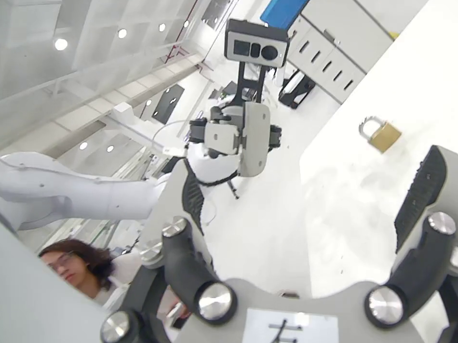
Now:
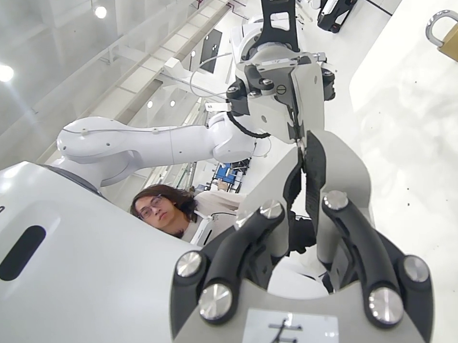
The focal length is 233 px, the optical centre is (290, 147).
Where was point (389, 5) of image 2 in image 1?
[340, 96]
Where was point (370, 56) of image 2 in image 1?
[317, 137]
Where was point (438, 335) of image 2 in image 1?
out of view
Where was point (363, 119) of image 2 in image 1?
[308, 191]
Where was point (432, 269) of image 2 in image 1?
hidden
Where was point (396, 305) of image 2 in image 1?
on the gripper
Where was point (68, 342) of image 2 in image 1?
out of view
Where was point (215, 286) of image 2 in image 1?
on the gripper
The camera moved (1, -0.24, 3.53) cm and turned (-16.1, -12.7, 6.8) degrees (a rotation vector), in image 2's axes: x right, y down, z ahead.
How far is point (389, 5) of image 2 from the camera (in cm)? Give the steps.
Same point in image 1: (340, 96)
Lens distortion: small
Corrected for the turn = (340, 96) rotated by (16.1, 12.7, -6.8) degrees = (396, 2)
Disparity in x = 396 - 389 = 7 px, too small to triangulate
Estimated depth: about 165.2 cm
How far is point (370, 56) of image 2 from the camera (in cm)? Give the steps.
Same point in image 1: (317, 137)
Lens distortion: small
Corrected for the turn = (317, 137) rotated by (16.1, 12.7, -6.8) degrees = (369, 59)
Disparity in y = 59 - 56 = 3 px, too small to triangulate
Estimated depth: about 52.0 cm
